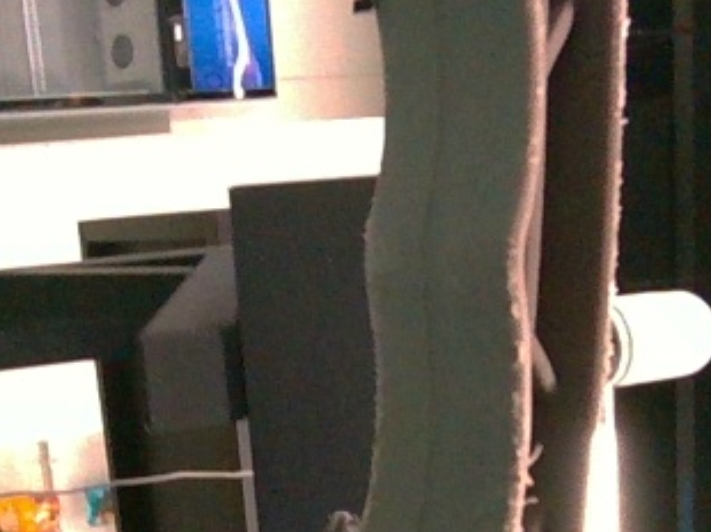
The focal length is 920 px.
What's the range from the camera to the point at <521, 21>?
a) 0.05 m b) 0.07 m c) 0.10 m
b
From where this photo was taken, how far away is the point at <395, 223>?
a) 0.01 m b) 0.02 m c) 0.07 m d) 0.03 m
c
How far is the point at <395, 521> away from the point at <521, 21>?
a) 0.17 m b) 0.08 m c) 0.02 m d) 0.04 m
d
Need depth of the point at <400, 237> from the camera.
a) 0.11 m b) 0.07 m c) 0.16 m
b
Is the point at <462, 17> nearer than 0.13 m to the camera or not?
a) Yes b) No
a
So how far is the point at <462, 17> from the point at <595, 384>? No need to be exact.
0.03 m
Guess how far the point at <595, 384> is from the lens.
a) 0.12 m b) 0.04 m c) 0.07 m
c
